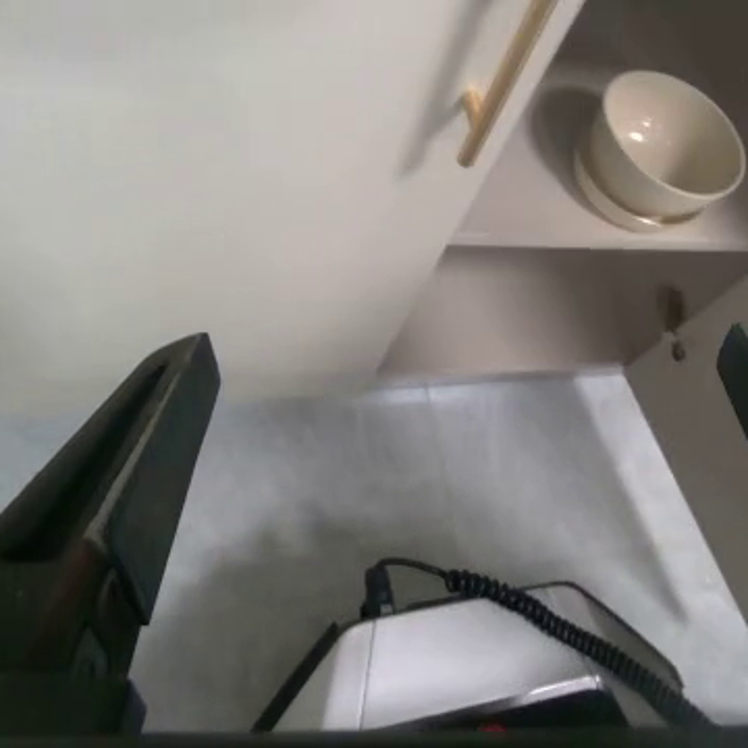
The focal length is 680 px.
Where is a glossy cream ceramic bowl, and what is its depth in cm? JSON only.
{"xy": [665, 154], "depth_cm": 64.9}
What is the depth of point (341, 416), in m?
0.90
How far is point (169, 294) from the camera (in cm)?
52.2
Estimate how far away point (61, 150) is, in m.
0.37
